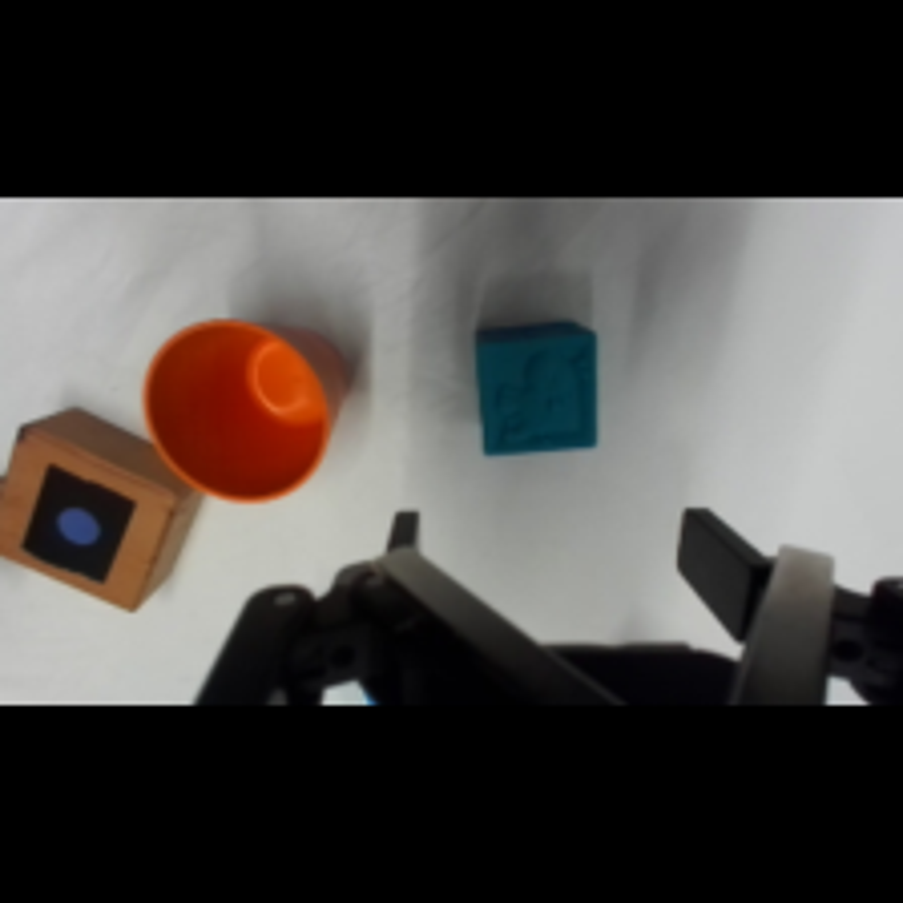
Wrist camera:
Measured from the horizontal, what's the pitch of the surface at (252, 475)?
approx. 80°

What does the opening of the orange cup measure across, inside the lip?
approx. 7.4 cm

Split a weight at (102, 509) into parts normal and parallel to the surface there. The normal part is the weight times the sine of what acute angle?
approx. 89°

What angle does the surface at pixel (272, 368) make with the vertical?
approx. 86°

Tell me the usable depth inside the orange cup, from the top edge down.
approx. 7.6 cm

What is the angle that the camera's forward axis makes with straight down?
approx. 17°

